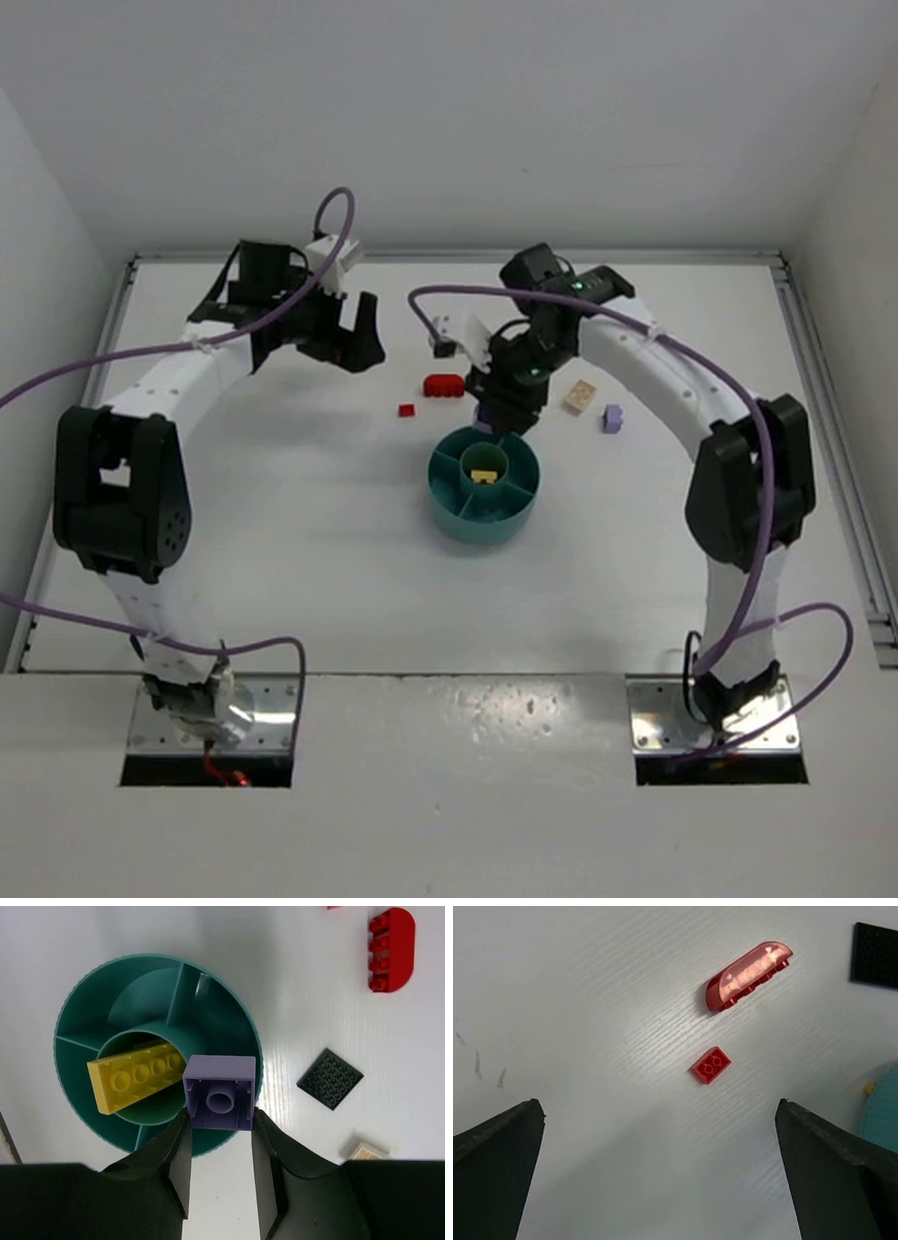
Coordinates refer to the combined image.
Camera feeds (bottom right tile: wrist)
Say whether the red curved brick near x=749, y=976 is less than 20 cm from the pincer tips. Yes.
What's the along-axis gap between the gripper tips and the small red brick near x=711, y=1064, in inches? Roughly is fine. Close to 4 in.
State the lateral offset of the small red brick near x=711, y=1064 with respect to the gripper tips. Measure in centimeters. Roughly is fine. Maybe 3 cm right.
